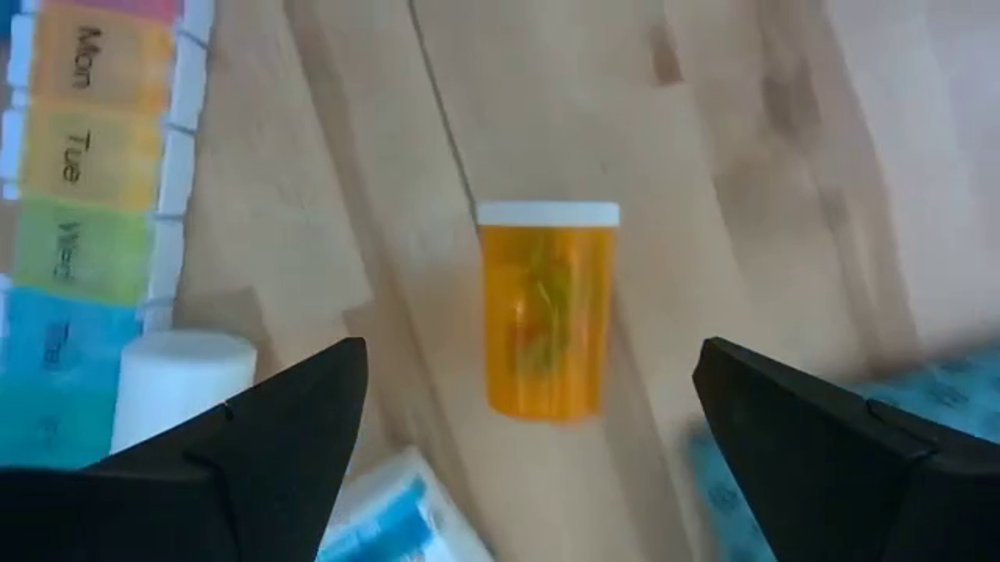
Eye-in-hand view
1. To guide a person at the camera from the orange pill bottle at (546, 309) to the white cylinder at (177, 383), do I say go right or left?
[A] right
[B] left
[B]
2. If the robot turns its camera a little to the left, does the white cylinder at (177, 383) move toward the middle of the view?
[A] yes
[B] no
[A]
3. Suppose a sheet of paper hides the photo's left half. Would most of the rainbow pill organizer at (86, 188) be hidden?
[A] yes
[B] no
[A]
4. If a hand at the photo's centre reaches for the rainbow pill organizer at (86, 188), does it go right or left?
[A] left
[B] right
[A]
